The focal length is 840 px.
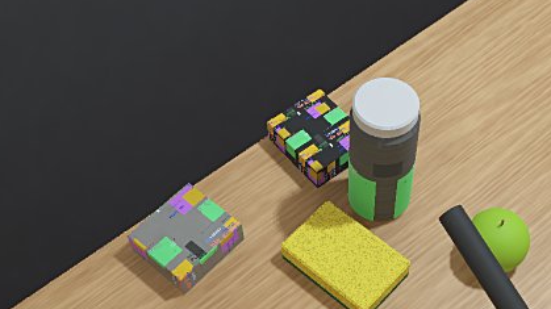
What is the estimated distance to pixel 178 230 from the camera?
2.626 ft

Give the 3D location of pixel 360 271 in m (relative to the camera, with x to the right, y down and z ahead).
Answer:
(0.079, 0.108, 0.767)

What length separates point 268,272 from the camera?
0.80 metres

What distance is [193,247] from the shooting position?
31.03 inches

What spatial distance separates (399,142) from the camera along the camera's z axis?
2.355 feet

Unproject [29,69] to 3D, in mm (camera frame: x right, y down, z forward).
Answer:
(-272, -94, 979)

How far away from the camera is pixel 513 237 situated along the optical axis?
74.4 cm

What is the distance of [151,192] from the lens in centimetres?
128.0

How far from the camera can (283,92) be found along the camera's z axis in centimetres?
134.1

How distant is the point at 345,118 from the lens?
2.843 ft

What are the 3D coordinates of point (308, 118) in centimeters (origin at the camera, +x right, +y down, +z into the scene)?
(3.4, -3.6, 86.9)

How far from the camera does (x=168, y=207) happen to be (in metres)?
0.82
